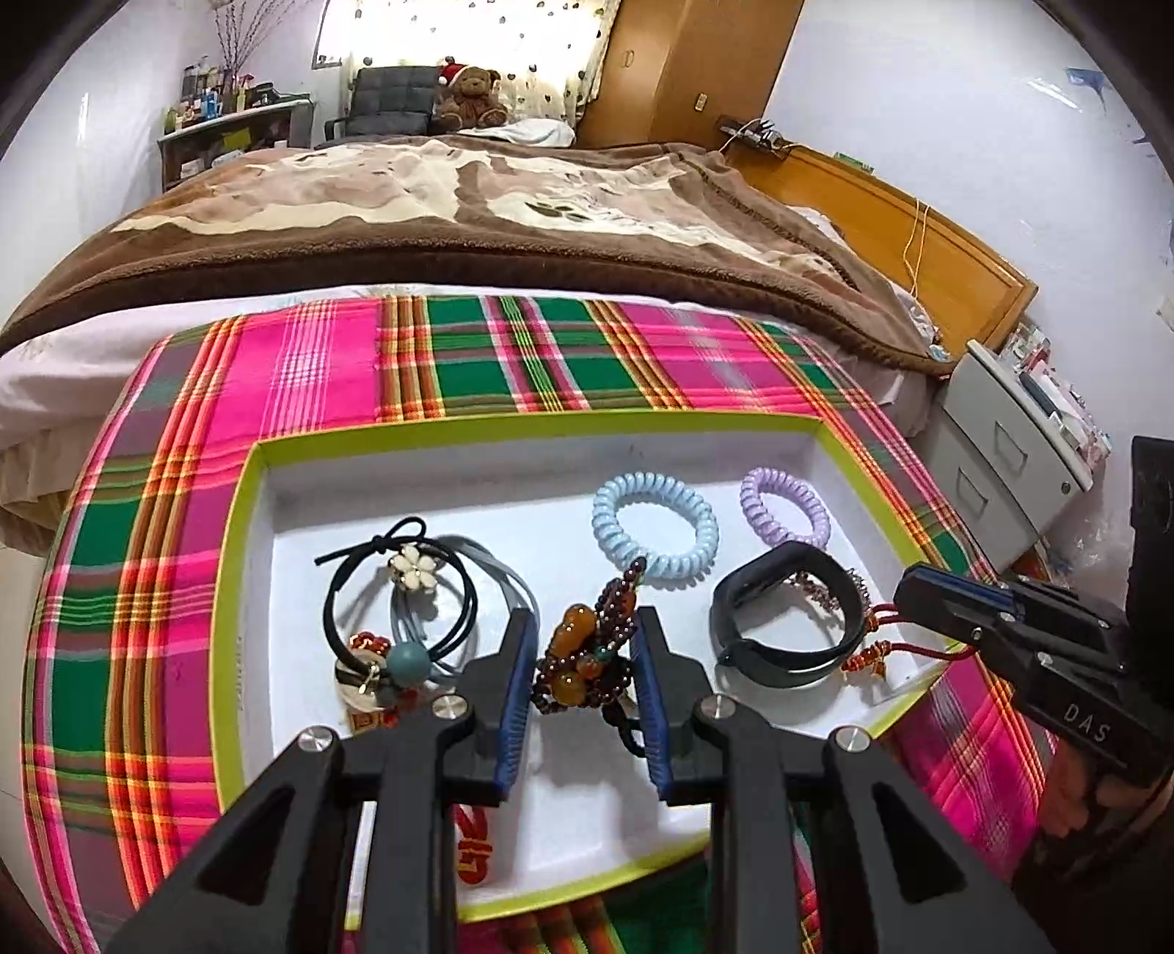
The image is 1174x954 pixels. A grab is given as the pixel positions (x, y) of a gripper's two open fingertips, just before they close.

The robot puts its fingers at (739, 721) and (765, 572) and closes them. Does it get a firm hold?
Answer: No

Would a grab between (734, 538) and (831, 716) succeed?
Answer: Yes

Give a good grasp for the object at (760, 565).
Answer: [[722, 555], [831, 703]]

